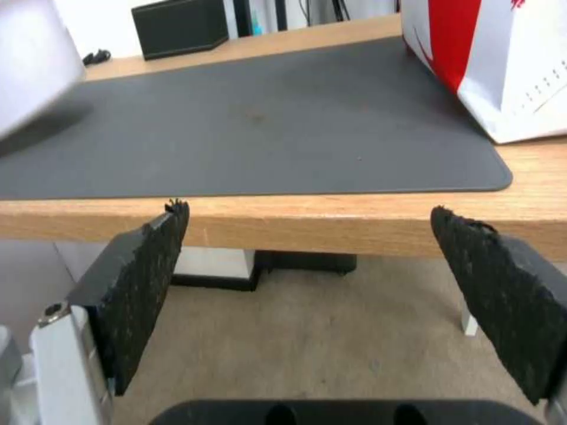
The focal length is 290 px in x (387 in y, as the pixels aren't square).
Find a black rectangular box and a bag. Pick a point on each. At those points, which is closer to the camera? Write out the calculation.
Black rectangular box: at (172, 27), depth ≈ 71.8 cm
Bag: at (497, 52), depth ≈ 20.2 cm
Depths: 20.2 < 71.8
Answer: bag
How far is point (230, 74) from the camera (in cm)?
50.8
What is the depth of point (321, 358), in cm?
100.4
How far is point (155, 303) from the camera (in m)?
0.099
